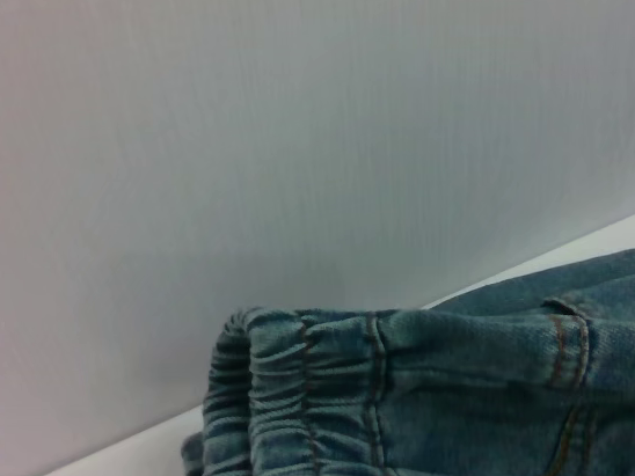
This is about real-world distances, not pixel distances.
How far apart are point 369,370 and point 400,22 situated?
0.12 m

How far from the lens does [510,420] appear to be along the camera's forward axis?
0.760 ft

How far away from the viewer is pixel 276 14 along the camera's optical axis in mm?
222

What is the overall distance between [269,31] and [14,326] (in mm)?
132

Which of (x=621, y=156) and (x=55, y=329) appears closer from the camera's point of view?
(x=55, y=329)

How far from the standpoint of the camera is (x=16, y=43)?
19.2 cm

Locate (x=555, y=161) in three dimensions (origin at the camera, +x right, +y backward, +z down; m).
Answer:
(0.108, -0.327, -0.035)

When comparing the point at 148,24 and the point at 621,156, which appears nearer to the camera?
the point at 148,24

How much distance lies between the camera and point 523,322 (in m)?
0.21

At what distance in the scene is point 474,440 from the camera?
0.753 ft

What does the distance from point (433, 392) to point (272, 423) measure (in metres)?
0.05

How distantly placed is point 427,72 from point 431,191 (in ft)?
0.18

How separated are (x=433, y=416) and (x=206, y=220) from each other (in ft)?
0.34

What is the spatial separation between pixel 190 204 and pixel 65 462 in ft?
0.43

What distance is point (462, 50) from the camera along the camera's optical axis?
0.27 m

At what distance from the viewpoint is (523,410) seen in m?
0.23

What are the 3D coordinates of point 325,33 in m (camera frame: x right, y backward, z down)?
(0.002, -0.233, -0.068)

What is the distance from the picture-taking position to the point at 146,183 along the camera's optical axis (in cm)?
23.4

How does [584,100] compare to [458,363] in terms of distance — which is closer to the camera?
[458,363]

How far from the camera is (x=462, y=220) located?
320 millimetres

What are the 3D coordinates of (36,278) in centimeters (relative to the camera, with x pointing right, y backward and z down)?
(-9.4, -23.5, 1.4)
